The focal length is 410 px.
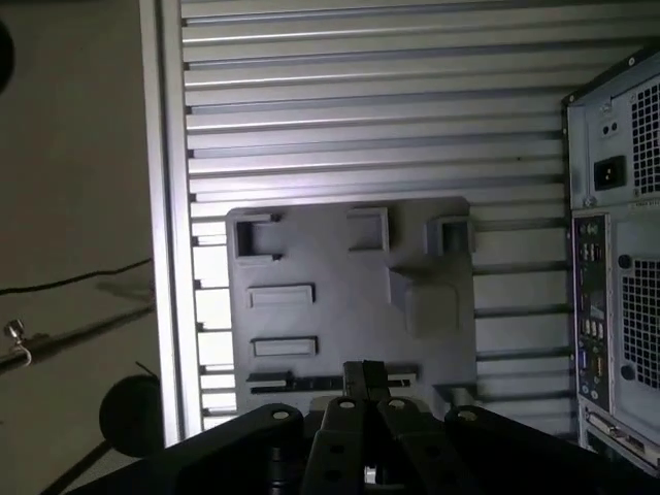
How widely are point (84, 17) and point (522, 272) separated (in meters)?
1.374

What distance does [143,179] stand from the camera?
45.95 inches

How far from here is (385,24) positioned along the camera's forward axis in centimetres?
36.1

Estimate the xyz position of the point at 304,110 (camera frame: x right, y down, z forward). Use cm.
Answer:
(-2.3, -12.7, 36.5)

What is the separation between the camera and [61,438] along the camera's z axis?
3.922 feet

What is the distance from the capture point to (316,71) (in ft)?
1.195

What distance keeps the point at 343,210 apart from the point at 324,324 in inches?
4.01

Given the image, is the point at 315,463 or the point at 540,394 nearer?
the point at 315,463

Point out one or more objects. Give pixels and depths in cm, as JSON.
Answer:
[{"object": "grey plastic tray", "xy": [340, 259], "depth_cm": 36.1}]

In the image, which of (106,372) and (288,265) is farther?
(106,372)

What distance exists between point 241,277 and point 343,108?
17.6cm

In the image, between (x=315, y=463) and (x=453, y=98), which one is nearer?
(x=315, y=463)

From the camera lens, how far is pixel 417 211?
0.360 meters

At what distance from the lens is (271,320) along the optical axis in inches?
14.24

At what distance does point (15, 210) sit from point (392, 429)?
1.439m

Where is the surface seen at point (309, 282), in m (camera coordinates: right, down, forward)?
(-0.018, 0.027, 0.361)

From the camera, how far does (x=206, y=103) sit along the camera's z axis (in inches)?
14.45

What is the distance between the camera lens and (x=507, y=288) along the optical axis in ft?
1.204
